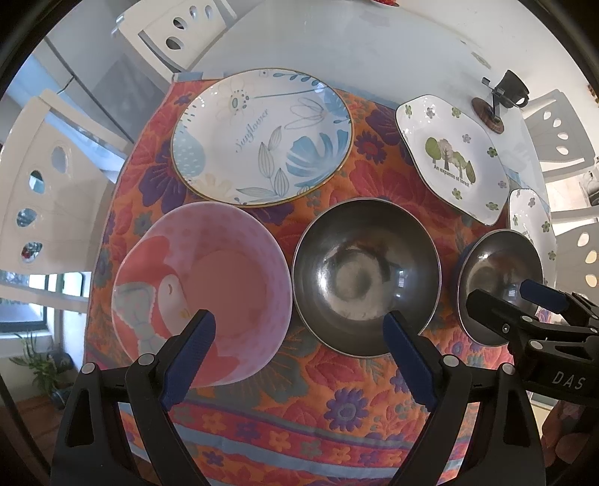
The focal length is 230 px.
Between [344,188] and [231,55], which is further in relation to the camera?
[231,55]

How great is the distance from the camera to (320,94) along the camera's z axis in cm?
22.3

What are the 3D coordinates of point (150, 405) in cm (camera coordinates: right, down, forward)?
(-4.4, 4.6, 4.6)

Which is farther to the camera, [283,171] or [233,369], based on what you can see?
[283,171]

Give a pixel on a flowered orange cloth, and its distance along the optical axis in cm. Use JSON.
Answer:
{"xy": [261, 423], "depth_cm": 18.4}

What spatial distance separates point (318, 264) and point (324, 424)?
167 mm

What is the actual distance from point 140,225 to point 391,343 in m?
0.258

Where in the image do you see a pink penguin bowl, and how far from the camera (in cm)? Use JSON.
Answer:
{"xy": [224, 273], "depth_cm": 20.8}

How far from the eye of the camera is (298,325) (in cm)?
20.4

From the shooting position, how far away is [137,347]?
0.131 metres

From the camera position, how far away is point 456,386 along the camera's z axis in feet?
0.170

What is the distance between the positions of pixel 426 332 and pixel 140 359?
24.4 cm

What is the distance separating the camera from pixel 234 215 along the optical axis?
16.0cm

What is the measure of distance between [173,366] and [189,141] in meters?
0.232

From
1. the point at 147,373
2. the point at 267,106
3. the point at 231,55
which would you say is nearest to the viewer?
the point at 147,373

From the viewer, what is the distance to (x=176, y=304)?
0.190 metres

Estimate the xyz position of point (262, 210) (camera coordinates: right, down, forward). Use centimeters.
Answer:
(-3.3, -3.7, 21.9)

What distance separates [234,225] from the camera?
17.1 cm

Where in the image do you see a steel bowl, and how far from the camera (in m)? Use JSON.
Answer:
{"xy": [365, 277], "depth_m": 0.188}

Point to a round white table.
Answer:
[374,49]

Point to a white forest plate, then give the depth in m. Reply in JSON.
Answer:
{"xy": [453, 157], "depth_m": 0.239}

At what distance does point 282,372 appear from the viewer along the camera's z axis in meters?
0.195
